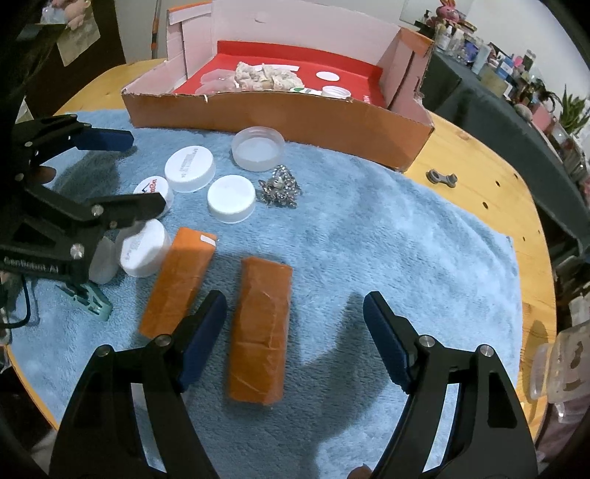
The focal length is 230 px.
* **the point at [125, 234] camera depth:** 11.3 centimetres
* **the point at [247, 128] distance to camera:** 15.8 centimetres
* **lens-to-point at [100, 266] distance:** 10.1 centimetres
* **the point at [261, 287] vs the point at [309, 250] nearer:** The point at [261, 287]
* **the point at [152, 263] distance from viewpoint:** 11.1 centimetres
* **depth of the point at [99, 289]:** 10.3 centimetres
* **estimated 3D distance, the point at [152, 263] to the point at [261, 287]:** 6.5 centimetres
